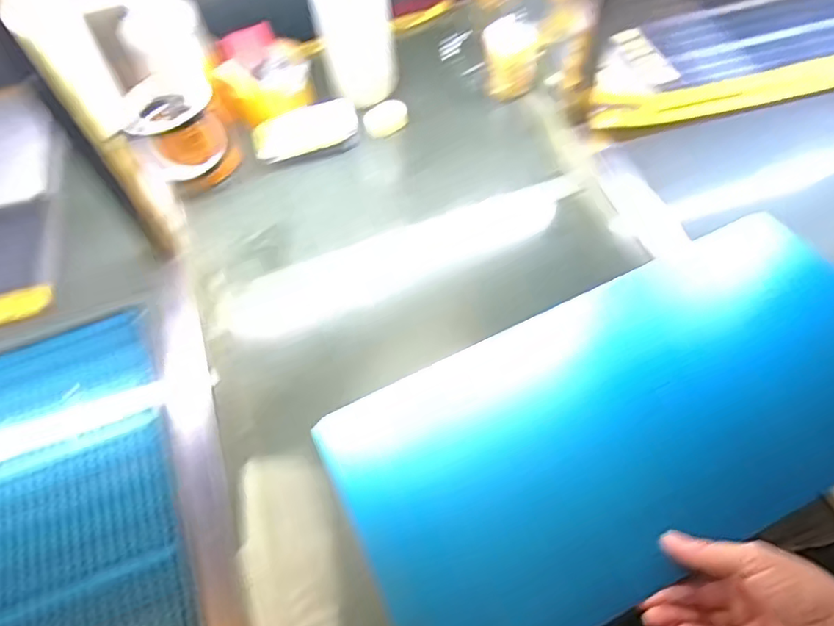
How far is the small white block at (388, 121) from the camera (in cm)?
71.8
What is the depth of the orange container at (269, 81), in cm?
71.0
